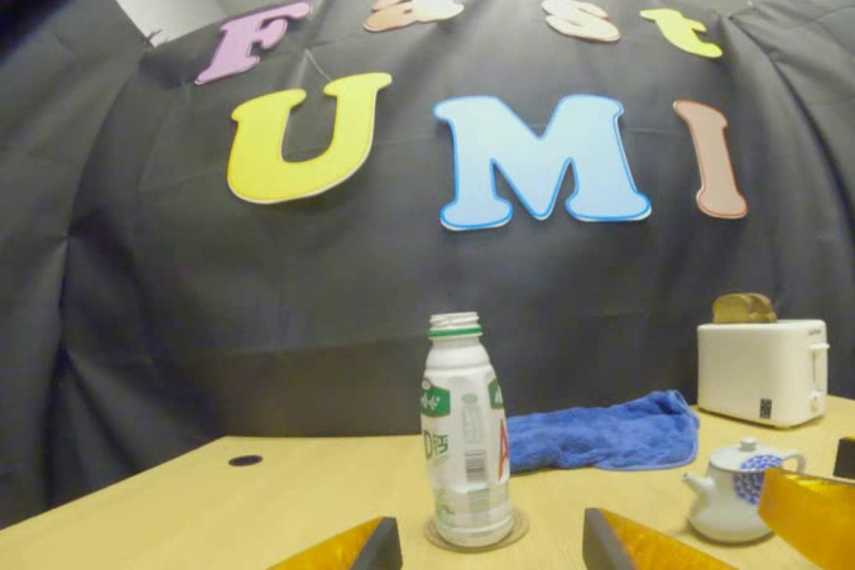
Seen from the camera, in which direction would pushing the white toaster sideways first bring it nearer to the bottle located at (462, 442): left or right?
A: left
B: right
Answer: A
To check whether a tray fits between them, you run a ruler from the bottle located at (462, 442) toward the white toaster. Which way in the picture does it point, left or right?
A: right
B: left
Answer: A
